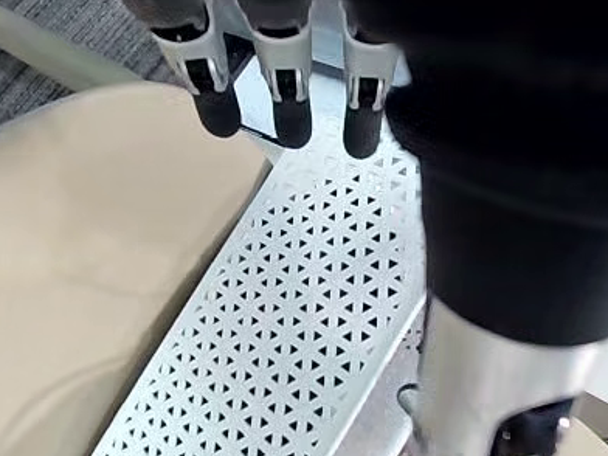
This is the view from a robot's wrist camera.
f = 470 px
**Looking at this photo, what's the depth of the surface at (368, 390) in cm? A rough figure will do. Say it as you would aloud.**
Twenty-five centimetres.

**Judge whether the surface at (397, 174) lies more than 20 centimetres away from the camera.**
Yes.

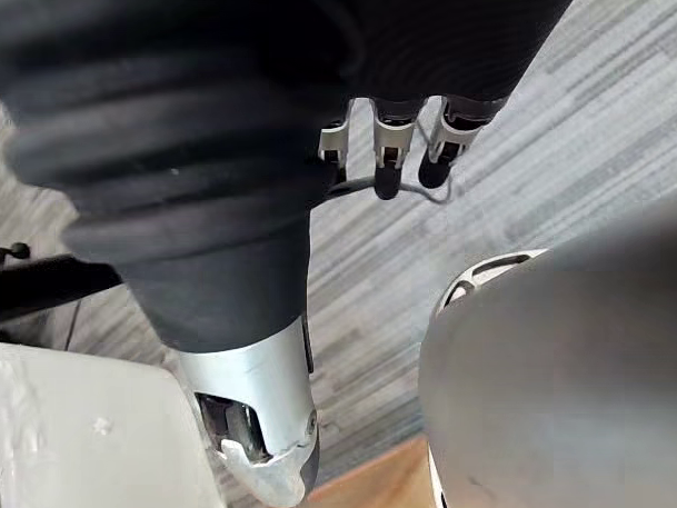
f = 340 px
**Looking at this photo, what's the depth of the surface at (523, 5) in cm? A rough figure will do. Say it as you would aloud.**
Six centimetres.

**Judge whether the surface at (670, 241) lies more than 4 centimetres away from the camera.**
Yes.

